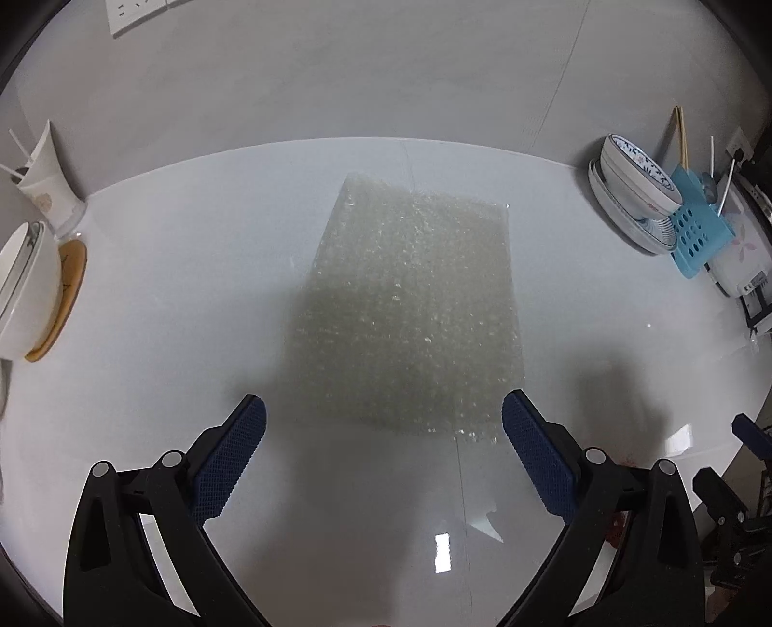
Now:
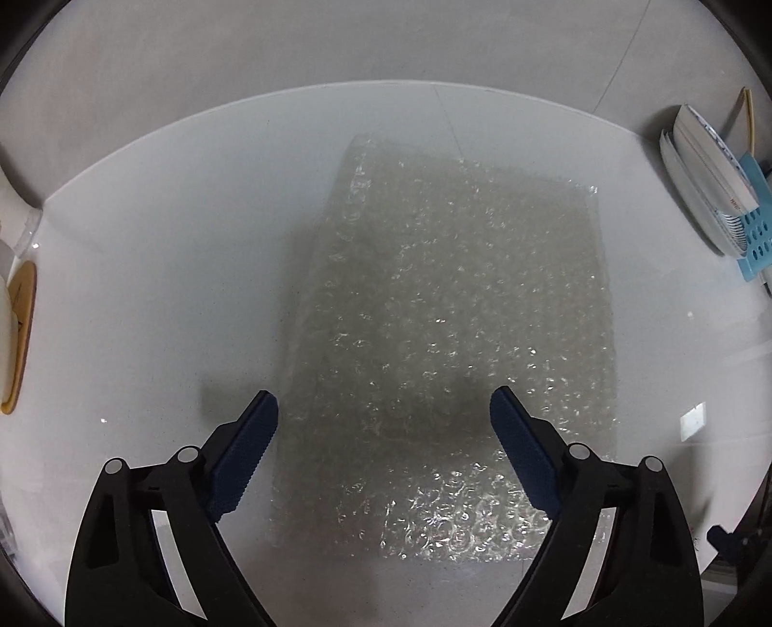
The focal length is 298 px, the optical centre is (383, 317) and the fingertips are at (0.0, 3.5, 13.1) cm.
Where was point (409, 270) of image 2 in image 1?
[378, 278]
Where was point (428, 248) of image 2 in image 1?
[393, 260]
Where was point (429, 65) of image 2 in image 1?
[399, 125]
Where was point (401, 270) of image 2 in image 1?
[372, 279]
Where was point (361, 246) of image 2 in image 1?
[348, 263]
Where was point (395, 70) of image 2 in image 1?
[376, 130]
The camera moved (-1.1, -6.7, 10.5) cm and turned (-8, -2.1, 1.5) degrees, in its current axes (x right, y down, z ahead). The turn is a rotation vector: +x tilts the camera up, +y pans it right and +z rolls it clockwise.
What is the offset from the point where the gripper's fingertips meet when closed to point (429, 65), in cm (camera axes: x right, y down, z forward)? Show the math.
Match in image 1: (399, 125)
Lens distortion: too large to triangulate
Depth by eye ~ 18.7 cm
Right of the camera ~ 4.0 cm
Down from the camera ~ -21.9 cm
Offset = (right, down, depth) - fingertips = (4.0, -21.9, 18.7) - (0.0, 3.5, 13.1) = (4.0, -25.4, 5.6) cm
If I closed now, would that point be between the fingertips? no
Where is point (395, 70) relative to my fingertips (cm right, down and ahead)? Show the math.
Match in image 1: (376, 130)
Lens distortion: too large to triangulate
Depth by eye ~ 19.2 cm
Right of the camera ~ 1.1 cm
Down from the camera ~ -21.4 cm
Offset = (right, down, depth) - fingertips = (1.1, -21.4, 19.2) - (0.0, 3.5, 13.1) = (1.1, -24.9, 6.1) cm
If I closed now, would that point be between the fingertips? no
